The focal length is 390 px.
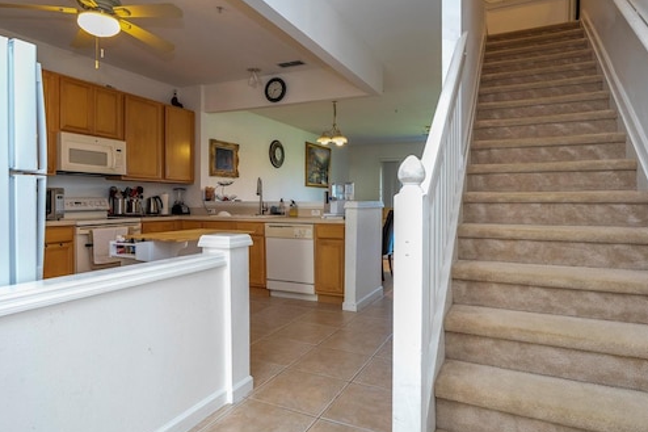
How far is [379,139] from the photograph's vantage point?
9364 millimetres

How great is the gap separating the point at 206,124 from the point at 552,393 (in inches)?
195

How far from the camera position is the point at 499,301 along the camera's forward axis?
1.95 metres

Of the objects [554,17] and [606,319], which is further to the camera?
[554,17]

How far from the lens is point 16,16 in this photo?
3176 millimetres

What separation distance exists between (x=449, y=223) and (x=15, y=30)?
4.21m

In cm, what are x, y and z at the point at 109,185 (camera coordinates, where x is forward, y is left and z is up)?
(450, 255, 36)

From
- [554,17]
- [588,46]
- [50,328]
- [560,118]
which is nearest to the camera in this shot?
[50,328]

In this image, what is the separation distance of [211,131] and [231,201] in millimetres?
1048

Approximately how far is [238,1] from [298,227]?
218 cm

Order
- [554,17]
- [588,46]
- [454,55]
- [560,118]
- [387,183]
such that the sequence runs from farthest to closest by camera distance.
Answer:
[387,183]
[554,17]
[588,46]
[560,118]
[454,55]

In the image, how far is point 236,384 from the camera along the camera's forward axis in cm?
204

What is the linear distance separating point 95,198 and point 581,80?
4801 millimetres

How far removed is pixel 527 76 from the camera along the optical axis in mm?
3569

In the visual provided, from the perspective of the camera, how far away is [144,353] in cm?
157

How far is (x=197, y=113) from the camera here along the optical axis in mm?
5233

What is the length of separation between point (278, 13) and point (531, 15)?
4614 millimetres

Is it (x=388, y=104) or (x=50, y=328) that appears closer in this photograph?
(x=50, y=328)

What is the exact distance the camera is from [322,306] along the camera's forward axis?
3.90 metres

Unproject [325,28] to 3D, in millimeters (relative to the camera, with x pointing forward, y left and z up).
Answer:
(3073, -12, 1515)

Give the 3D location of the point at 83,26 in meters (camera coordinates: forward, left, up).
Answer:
(2.42, 1.57, 1.23)

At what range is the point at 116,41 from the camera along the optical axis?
3.72 m
